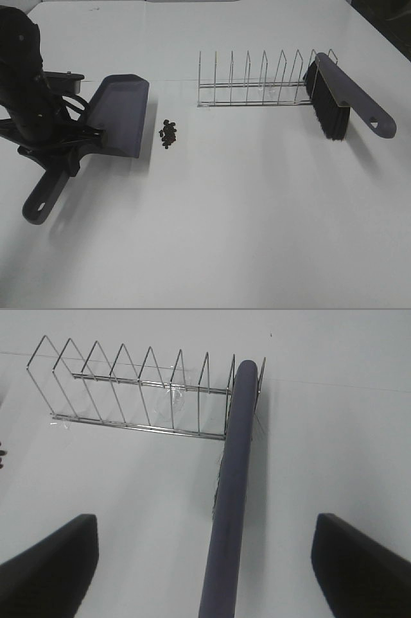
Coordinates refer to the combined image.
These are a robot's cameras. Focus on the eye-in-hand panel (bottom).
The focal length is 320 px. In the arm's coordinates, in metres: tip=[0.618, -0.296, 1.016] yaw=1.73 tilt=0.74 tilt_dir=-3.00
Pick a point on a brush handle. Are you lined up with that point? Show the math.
Brush handle: pixel (231, 489)
Where the gripper would land if lowered straight down: (193, 567)
Offset right in the picture ≈ 0.036 m
Offset up in the picture ≈ 0.071 m
Picture right, in the arm's axes = (cos(yaw), sin(yaw)) = (cos(1.73), sin(1.73)) = (-0.159, 0.987)
Picture up, in the arm's axes = (-sin(yaw), cos(yaw)) = (-0.987, -0.159)
Move = offset right × picture right + offset up × picture up = 0.036 × (-0.159, 0.987) + 0.071 × (-0.987, -0.159) = (-0.076, 0.024) m
Target = tip + move = (0.618, -0.296) + (-0.076, 0.024) = (0.542, -0.272) m
Length of the move = √((-0.076)² + 0.024²) = 0.080 m
Lined up (within 0.02 m)? 0.080 ≥ 0.02, so no
